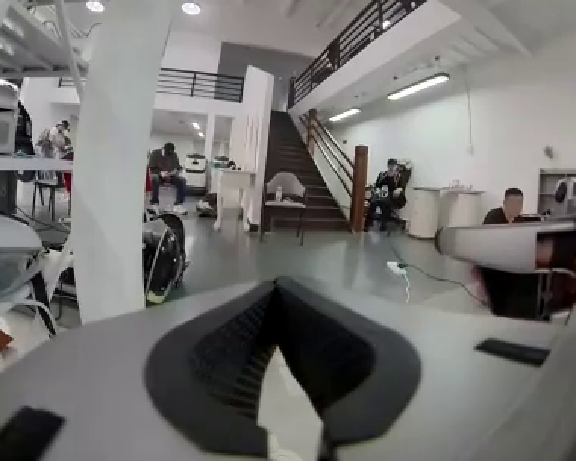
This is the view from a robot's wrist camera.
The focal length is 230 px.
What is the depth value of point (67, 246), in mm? 662
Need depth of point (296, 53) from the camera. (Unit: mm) 5262
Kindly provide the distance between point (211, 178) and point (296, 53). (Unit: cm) 444.0
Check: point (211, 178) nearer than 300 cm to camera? No.
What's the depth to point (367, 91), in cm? 344.5
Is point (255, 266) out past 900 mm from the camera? Yes.
